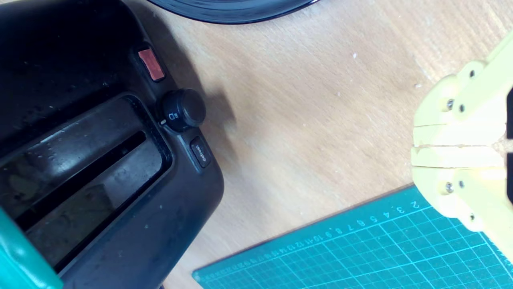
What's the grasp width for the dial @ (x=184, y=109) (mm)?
Around 36 mm across.

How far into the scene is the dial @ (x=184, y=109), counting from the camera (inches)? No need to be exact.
It's about 10 in away.

